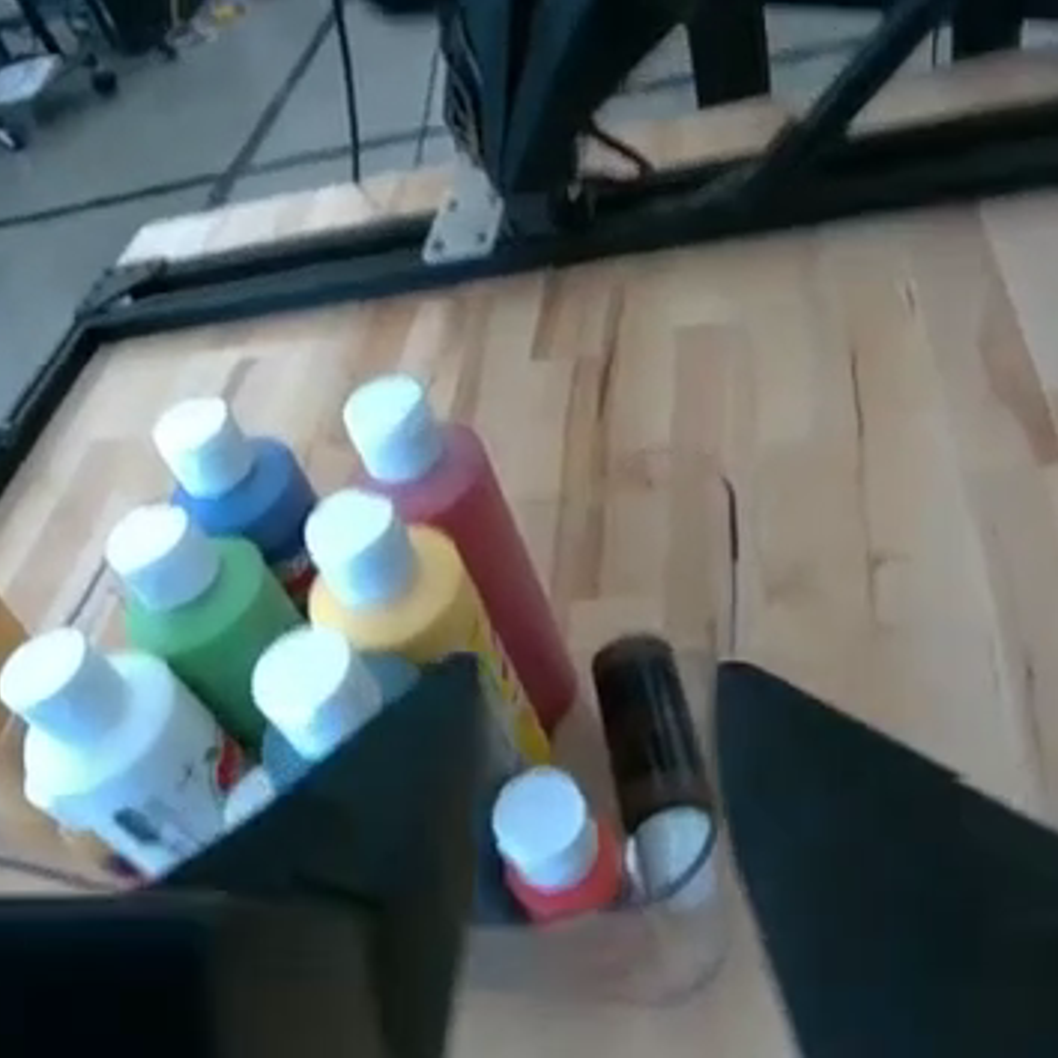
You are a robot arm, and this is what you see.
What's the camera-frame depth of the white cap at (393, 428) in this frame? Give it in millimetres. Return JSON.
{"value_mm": 304}
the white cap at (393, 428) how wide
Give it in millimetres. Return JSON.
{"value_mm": 26}
